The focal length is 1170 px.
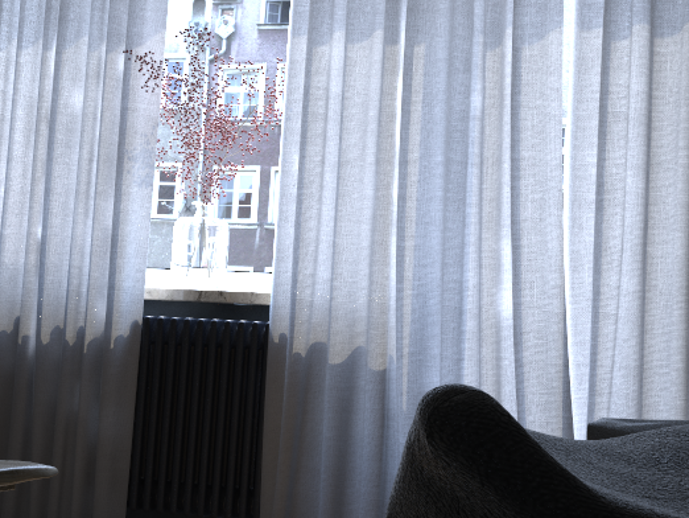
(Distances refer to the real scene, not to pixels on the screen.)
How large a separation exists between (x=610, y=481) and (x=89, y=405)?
3.43m

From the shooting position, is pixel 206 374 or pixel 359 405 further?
pixel 206 374

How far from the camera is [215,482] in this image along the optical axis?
361 cm

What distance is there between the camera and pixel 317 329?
3.51 metres

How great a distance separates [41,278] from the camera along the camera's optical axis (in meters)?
3.82

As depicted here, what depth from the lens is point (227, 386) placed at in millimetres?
3637

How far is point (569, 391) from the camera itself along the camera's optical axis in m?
3.20

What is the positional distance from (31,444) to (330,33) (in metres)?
1.60

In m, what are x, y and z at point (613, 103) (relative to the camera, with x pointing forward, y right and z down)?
(3.19, 0.75, -0.43)

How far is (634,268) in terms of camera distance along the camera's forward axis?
3.19 m

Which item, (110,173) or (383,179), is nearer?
(383,179)

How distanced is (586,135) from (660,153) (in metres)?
0.22

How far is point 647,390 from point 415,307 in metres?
0.70

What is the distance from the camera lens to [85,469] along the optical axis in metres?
3.73

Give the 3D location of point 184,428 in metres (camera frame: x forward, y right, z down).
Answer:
(3.68, -0.49, 0.52)

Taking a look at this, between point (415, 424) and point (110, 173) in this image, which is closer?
point (415, 424)

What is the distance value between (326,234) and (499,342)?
0.63m

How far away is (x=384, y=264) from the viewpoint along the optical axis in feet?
11.1

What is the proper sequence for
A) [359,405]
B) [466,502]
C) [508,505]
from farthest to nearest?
1. [359,405]
2. [466,502]
3. [508,505]

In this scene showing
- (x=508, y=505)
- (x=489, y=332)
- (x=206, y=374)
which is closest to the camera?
(x=508, y=505)

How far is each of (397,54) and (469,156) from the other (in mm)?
378

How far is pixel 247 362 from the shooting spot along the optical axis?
144 inches

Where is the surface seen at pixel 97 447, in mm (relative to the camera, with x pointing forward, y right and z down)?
(3705, -752, 575)
